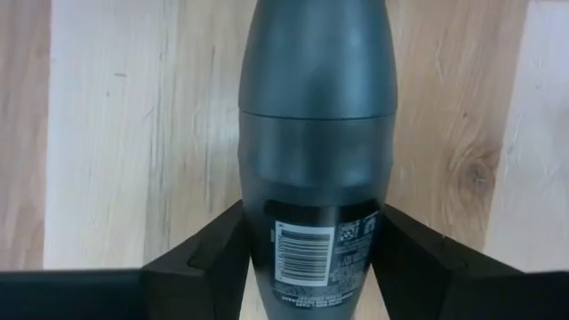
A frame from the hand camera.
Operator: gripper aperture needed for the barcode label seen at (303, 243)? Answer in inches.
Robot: 0.6 in
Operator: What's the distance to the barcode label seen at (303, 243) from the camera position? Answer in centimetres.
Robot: 7.7 cm
